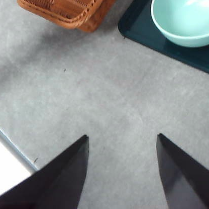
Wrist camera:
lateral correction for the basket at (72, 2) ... Left
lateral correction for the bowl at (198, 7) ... Right
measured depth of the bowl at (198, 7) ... 35.7 cm
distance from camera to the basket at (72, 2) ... 46.5 cm
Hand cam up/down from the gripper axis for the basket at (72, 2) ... Up
